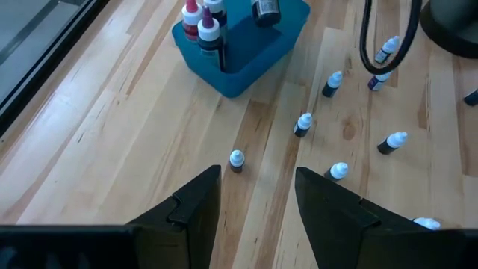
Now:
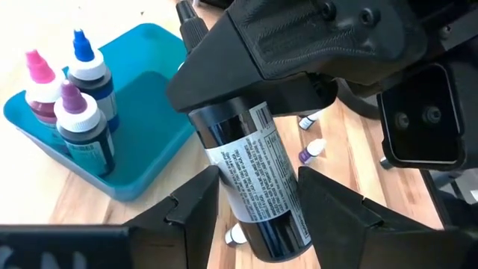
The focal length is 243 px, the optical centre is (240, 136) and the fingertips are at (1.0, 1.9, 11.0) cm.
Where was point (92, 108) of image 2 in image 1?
[217, 26]
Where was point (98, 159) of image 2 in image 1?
[216, 64]
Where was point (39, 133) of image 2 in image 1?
[185, 48]
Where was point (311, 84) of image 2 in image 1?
out of view
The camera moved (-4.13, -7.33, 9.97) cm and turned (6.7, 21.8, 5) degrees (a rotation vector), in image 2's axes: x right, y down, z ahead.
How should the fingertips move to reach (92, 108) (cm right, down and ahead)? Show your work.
In image 1: (217, 26)
Lens distortion: small
Without the rotation = (217, 26) rotated by (-6.7, -21.8, -5) degrees = (109, 55)
Shift in y = 55 - 108 = -53 px
Pixels from centre = 55 - 136 = -81 px
Depth = (focal length * move down - pixels from centre * move ahead) / shift = (243 * (-7.33) - (-81) * 9.97) / (-53) = (-1781.19 - (-807.57)) / (-53) = -973.62 / (-53) = 18.4 cm
Right of the camera ≈ -11.4 cm
Down from the camera ≈ -2.1 cm
Offset = (right, down, depth) - fingertips = (-11.4, -2.1, 18.4) - (1.0, 1.9, 11.0) = (-12.4, -4.0, 7.4) cm
Between the fingers? no
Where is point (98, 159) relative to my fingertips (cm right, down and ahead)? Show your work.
In image 1: (216, 64)
Lens distortion: small
Without the rotation = (216, 64) rotated by (-6.7, -21.8, -5) degrees = (110, 94)
Shift in y = 94 - 159 = -65 px
Pixels from centre = 94 - 136 = -42 px
Depth = (focal length * move down - pixels from centre * move ahead) / shift = (243 * (-7.33) - (-42) * 9.97) / (-65) = (-1781.19 - (-418.74)) / (-65) = -1362.45 / (-65) = 21.0 cm
Right of the camera ≈ -12.5 cm
Down from the camera ≈ 2.0 cm
Offset = (right, down, depth) - fingertips = (-12.5, 2.0, 21.0) - (1.0, 1.9, 11.0) = (-13.5, 0.1, 10.0) cm
Between the fingers? no
